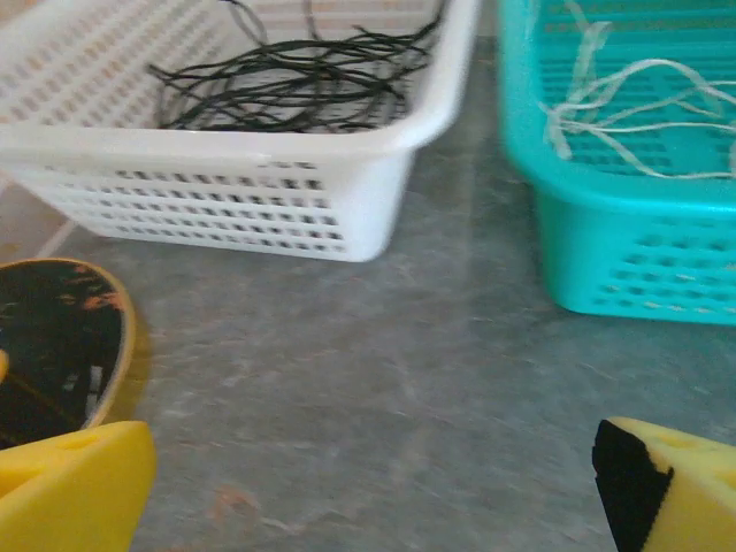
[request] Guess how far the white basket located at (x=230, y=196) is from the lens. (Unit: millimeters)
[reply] It's roughly 207 mm from the lens.
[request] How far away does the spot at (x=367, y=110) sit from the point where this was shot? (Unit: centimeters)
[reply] Maybe 33.4 cm.
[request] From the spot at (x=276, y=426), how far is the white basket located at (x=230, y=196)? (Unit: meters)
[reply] Straight line: 0.106 m.
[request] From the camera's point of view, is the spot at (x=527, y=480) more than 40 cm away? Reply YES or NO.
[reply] NO.
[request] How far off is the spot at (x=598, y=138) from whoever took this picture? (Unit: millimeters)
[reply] Close to 304 mm.
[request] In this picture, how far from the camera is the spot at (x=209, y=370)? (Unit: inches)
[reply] It's about 8.8 in away.
